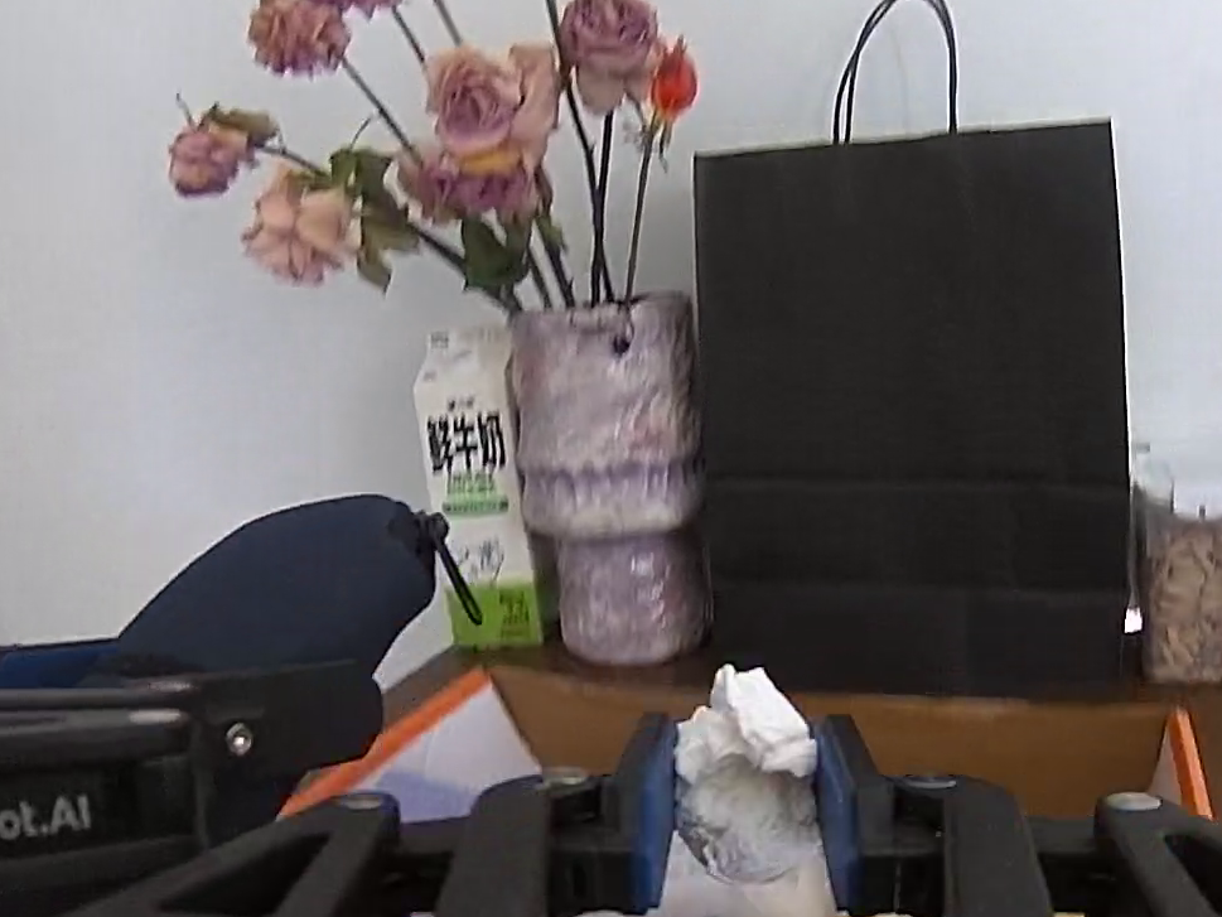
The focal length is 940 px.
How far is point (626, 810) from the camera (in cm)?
10.0
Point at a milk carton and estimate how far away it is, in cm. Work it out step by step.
Pixel: (460, 386)
Edges: (458, 330), (503, 646)
Apparent span = √((503 − 458)² + (646 − 330)²) = 319 px
True span ≈ 23.5 cm
Depth = focal length × true span / apparent span = 940 × 23.5 / 319 = 69.2 cm
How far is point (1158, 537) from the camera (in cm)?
49.7
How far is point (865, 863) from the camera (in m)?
0.09
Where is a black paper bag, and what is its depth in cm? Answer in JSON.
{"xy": [916, 409], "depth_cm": 52.8}
